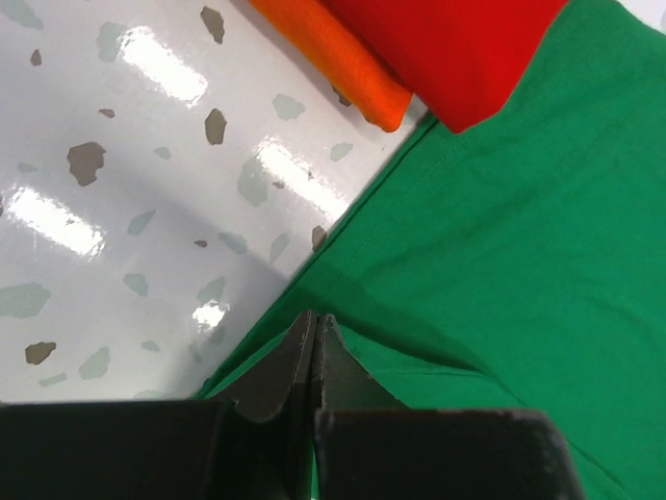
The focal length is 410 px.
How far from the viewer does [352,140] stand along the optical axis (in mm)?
183

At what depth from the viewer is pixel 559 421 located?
10.95 inches

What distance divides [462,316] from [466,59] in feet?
0.442

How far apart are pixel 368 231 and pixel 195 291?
84mm

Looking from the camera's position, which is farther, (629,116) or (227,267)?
(629,116)

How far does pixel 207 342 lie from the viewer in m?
0.187

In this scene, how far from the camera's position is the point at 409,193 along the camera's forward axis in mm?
197

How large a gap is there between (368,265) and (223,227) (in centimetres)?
7.1

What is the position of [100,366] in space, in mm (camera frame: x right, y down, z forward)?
(-104, 49, 174)

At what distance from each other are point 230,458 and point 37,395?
0.180 meters

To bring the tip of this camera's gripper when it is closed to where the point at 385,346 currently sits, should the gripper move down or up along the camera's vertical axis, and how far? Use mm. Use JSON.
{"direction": "down", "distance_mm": 25}

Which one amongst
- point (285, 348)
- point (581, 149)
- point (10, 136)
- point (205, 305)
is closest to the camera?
point (285, 348)

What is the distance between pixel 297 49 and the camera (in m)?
0.165

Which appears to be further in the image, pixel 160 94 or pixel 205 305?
pixel 205 305

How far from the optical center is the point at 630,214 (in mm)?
248

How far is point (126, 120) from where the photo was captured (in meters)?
0.153

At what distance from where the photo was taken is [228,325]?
188 mm

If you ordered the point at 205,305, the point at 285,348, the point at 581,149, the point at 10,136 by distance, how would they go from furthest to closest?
the point at 581,149 > the point at 205,305 > the point at 10,136 > the point at 285,348

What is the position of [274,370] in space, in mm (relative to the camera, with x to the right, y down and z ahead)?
(-15, 26, 91)

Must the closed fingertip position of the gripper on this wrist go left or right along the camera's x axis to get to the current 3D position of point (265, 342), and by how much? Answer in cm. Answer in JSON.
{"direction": "left", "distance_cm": 2.7}

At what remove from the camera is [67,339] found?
167mm

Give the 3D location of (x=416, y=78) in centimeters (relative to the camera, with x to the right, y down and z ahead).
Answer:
(2.9, -6.6, 15.2)

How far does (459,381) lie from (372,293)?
0.087 metres

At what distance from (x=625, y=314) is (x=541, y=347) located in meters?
0.071

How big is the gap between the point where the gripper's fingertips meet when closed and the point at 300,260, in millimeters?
48

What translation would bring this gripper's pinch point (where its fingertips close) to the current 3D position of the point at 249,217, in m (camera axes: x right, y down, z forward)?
(-0.031, -0.040, 0.029)

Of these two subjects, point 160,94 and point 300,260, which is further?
point 300,260
